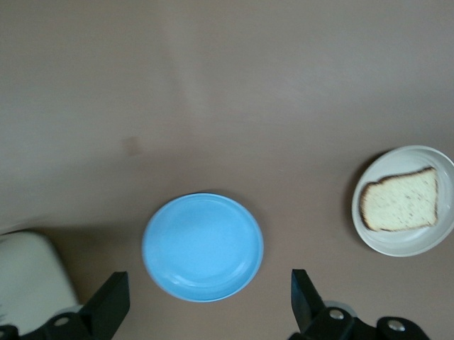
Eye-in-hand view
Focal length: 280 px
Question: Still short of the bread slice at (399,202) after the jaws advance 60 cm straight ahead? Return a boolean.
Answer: false

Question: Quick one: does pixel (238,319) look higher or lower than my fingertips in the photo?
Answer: lower

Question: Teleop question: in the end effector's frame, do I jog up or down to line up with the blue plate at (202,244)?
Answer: down

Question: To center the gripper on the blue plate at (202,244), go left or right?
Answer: left

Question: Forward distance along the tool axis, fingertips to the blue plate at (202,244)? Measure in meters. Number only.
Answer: 0.305

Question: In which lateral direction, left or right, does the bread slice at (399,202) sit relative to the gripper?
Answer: right

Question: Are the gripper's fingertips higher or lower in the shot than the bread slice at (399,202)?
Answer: lower

